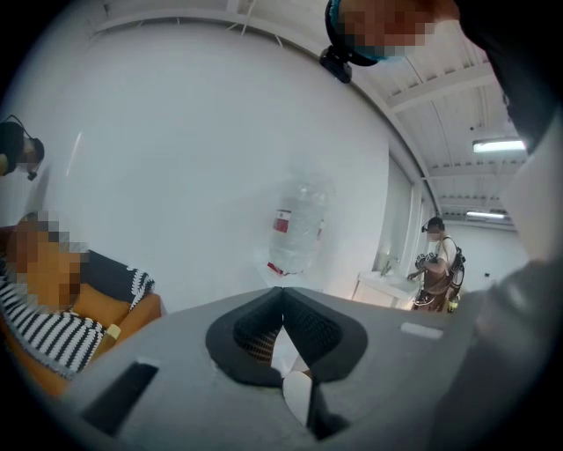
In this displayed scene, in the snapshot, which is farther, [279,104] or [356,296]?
[356,296]

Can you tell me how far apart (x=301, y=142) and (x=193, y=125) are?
674 mm

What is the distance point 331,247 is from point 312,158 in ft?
2.202

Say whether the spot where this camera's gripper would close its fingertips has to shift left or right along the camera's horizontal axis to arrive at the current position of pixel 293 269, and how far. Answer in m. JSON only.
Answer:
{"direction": "right", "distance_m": 0.046}

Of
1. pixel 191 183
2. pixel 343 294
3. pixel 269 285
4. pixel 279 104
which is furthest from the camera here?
pixel 343 294

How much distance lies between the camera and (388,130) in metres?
1.349

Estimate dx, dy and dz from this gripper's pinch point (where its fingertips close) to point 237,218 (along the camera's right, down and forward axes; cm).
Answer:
(-25.0, -7.4, 59.7)

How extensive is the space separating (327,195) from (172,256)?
87.5cm

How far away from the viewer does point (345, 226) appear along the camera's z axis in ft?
3.342

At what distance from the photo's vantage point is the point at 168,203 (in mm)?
560

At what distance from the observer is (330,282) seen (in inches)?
39.40

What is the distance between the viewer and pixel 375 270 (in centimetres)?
155.9

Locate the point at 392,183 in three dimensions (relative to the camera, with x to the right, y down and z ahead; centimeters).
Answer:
(170.4, -60.1, 165.7)

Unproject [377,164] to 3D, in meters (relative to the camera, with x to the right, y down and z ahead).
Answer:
(1.042, -0.636, 1.196)

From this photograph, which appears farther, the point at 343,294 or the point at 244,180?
the point at 343,294

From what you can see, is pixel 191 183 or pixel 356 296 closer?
pixel 191 183

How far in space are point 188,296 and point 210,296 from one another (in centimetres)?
13.0

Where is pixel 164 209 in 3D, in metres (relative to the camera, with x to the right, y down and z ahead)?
(-0.604, -0.069, 0.554)

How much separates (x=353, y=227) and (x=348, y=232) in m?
0.072

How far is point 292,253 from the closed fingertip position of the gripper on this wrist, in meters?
0.471

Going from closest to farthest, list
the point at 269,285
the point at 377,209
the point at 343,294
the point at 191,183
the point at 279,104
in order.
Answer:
the point at 269,285, the point at 191,183, the point at 279,104, the point at 343,294, the point at 377,209

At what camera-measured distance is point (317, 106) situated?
0.851 meters

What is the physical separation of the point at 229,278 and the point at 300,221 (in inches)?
20.62

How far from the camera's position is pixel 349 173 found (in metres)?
1.010

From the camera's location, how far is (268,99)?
708 millimetres

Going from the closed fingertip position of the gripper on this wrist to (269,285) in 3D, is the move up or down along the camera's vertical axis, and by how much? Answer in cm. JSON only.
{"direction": "down", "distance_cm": 20.9}

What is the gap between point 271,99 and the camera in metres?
0.713
